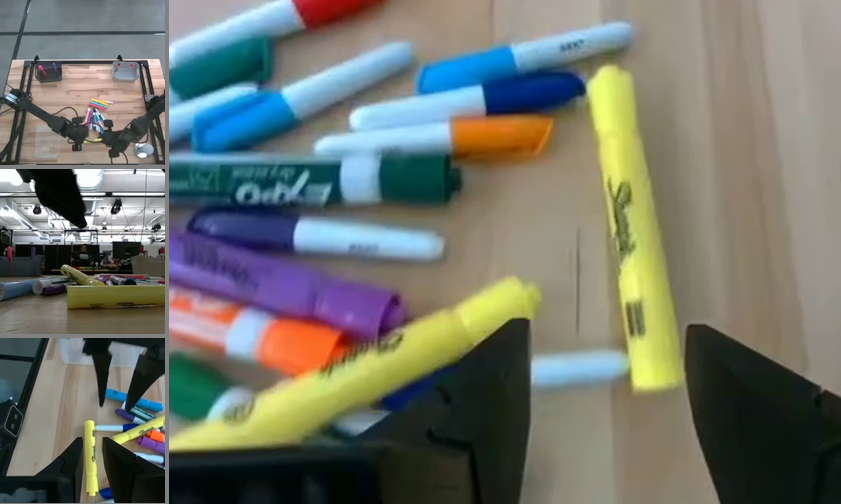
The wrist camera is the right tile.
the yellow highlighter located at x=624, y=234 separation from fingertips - 79 millimeters.
